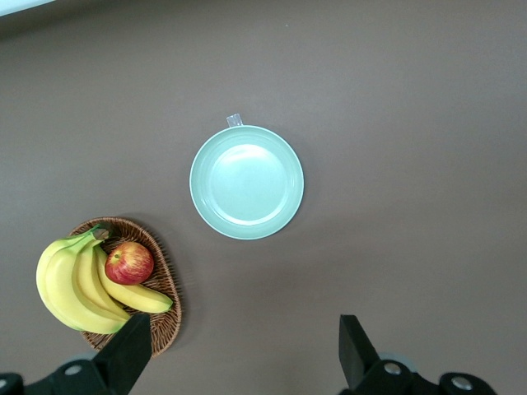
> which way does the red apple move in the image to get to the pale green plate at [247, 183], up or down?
up
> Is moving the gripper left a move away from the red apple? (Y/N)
N
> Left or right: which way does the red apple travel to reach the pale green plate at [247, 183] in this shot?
right
